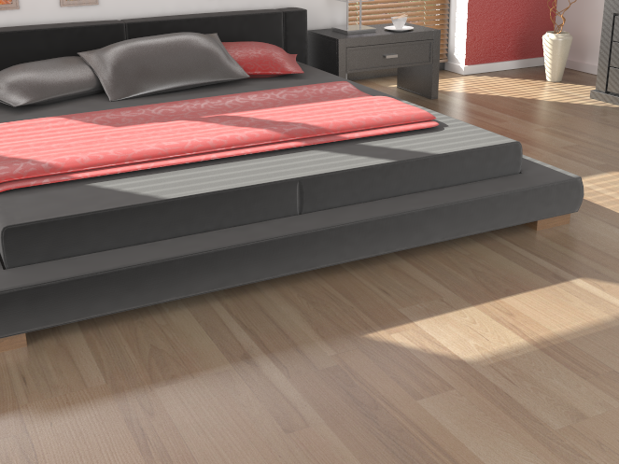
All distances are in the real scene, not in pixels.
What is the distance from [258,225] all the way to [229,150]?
1.32 feet

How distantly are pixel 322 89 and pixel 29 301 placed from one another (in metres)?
1.91

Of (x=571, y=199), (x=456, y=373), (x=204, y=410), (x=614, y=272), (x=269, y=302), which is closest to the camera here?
(x=204, y=410)

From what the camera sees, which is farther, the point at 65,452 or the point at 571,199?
the point at 571,199

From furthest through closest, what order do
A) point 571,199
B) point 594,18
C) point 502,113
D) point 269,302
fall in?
point 594,18
point 502,113
point 571,199
point 269,302

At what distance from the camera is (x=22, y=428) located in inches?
77.3

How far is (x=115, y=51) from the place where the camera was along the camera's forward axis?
388cm

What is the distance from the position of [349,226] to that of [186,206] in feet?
1.71

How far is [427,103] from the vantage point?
16.4 feet

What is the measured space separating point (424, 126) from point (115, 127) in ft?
3.94

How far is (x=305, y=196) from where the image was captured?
2.71 m

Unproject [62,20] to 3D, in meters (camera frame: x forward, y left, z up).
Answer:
(4.37, 1.32, 1.13)

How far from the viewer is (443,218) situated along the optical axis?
2.80m

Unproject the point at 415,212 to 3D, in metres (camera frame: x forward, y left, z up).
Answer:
(2.75, -0.35, 0.07)

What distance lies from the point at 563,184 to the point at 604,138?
4.46 feet

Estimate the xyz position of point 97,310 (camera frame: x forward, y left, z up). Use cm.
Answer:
(235, 60, -22)

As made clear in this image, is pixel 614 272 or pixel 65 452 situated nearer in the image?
pixel 65 452

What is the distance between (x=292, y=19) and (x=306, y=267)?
253cm

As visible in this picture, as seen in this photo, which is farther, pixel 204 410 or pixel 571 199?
pixel 571 199

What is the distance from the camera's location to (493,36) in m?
5.79

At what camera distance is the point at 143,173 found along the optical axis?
275 cm

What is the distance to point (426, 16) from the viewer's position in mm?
5717

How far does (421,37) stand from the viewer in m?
4.89
